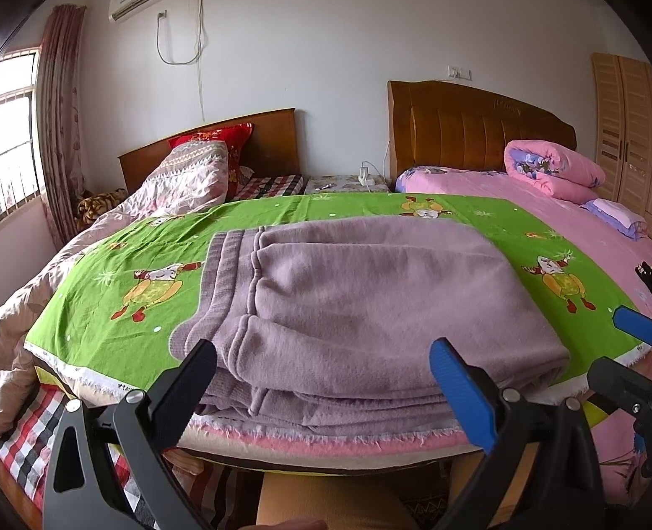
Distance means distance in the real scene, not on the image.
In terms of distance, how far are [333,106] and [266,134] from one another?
47.4 centimetres

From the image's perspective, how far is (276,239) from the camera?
24.5cm

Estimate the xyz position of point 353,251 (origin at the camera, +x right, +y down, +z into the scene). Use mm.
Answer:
(24, -11, 222)

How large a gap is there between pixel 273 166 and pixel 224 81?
727 mm

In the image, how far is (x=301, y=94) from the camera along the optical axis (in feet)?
4.64

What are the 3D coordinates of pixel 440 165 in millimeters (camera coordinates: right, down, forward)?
(740, -643, 1473)

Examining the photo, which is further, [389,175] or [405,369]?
[389,175]

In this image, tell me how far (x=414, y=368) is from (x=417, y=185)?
124.3cm

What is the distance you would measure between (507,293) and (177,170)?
156.3cm

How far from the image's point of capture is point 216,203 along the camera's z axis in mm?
1103

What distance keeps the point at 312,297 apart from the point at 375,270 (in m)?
0.06

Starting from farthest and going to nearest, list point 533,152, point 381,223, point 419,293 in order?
point 533,152
point 381,223
point 419,293

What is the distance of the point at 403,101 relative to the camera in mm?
1347

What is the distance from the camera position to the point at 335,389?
5.04 inches

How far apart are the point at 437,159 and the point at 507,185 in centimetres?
50.1

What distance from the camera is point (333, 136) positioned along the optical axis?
1566 mm

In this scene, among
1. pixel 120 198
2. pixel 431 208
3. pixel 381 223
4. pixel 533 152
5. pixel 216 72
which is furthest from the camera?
pixel 120 198

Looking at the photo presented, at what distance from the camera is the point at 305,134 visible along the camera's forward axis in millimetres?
1562

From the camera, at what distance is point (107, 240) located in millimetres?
475

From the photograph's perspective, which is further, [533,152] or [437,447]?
[533,152]

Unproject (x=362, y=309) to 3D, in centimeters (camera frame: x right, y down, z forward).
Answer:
(2.6, 3.2, 18.3)

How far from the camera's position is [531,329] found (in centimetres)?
14.1

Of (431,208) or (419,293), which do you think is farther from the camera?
(431,208)
